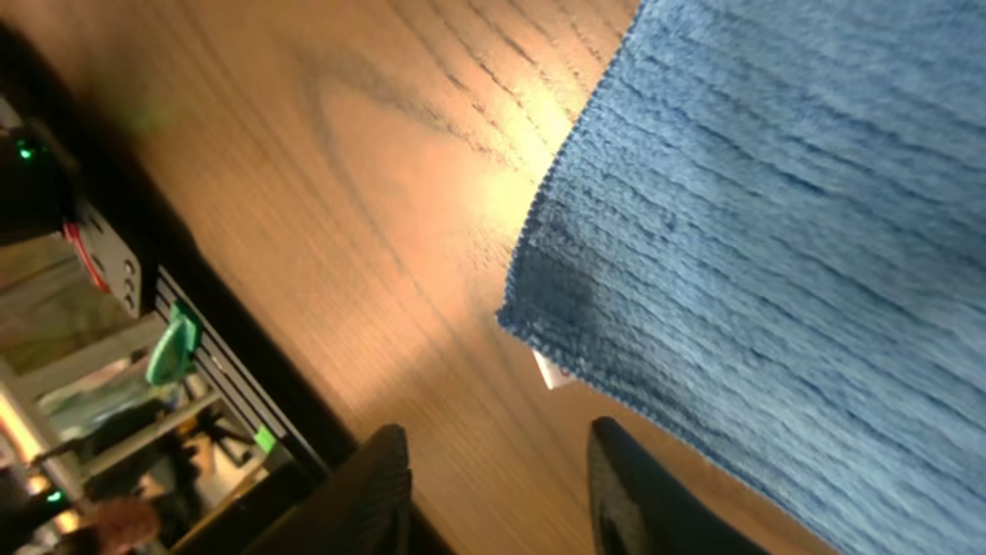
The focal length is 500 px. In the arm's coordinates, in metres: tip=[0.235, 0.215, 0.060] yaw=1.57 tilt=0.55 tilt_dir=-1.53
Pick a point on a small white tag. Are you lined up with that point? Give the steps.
Small white tag: at (546, 370)
Spot straight below the gripper: (614, 304)
Error right in the image ≈ -0.021 m
Error up in the image ≈ -0.034 m
Image right, in the arm's axes = (cos(yaw), sin(yaw)) = (cos(1.57), sin(1.57)) = (0.001, 1.000)
Image up, in the arm's axes = (-sin(yaw), cos(yaw)) = (-1.000, 0.001)
Move = error right · image right + error up · image up = -0.021 · (0.001, 1.000) + (-0.034) · (-1.000, 0.001) = (0.034, -0.021) m
Target = tip + move = (0.235, 0.215) + (0.034, -0.021) = (0.269, 0.194) m
Distance to move = √(0.034² + (-0.021)²) = 0.040 m
Lined up (within 0.02 m)? 0.040 ≥ 0.02, so no
